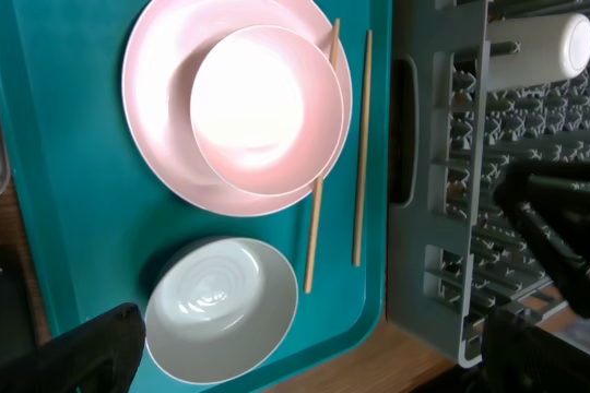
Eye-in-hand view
Shift the hand to face the pink bowl near 266,99: how much over and up or down? Round it. Use a full sentence.
Centering the claw on the pink bowl near 266,99 means moving it 4 cm left and 2 cm up.
How far from the tips of my gripper is the teal tray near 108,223? Round it. Use a full sentence.
The teal tray sits 22 cm from the gripper's fingertips.
Along the tool's pointing axis, how far past the tip is the pink bowl near 266,99? Round it. Use a full sentence.
Ignoring sideways offset, the pink bowl near 266,99 is ahead of the fingertips along the gripper's axis by 23 cm.
